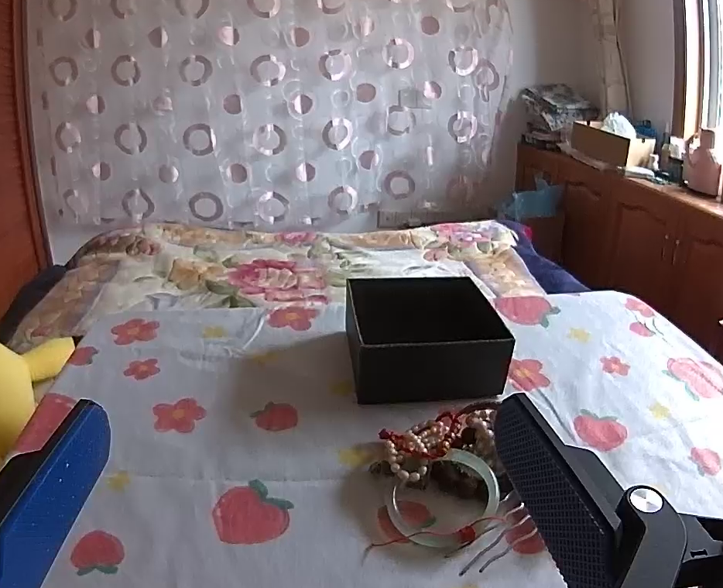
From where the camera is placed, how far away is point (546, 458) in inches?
3.51

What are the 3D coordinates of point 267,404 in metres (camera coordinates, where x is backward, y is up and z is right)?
(-0.377, -0.090, -0.075)

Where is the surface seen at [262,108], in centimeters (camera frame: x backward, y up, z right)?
(-200.5, 83.9, -43.7)

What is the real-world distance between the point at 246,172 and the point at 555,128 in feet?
4.932

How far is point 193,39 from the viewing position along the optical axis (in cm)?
180.1

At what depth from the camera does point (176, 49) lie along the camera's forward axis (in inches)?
70.96

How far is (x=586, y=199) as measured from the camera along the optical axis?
187.2cm

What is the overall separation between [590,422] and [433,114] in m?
2.051

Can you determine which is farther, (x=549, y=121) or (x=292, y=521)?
(x=549, y=121)

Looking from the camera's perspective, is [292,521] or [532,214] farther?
[532,214]

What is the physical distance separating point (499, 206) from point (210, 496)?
2089mm

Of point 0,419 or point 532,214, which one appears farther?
point 532,214

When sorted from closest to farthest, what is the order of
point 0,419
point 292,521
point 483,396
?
point 292,521 < point 483,396 < point 0,419

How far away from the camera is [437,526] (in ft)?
0.896

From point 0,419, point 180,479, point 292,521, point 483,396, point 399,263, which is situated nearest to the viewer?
point 292,521

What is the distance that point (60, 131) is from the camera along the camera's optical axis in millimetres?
1814

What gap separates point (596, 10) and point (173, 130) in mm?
2121

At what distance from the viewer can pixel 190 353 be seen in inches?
17.17

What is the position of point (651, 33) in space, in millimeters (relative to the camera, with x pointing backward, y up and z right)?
(-1683, 1166, 1408)

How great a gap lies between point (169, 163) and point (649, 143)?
6.988 feet

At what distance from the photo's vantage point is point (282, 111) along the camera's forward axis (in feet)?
6.672

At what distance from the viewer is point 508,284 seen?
49.20 inches

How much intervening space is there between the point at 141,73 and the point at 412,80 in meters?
1.263
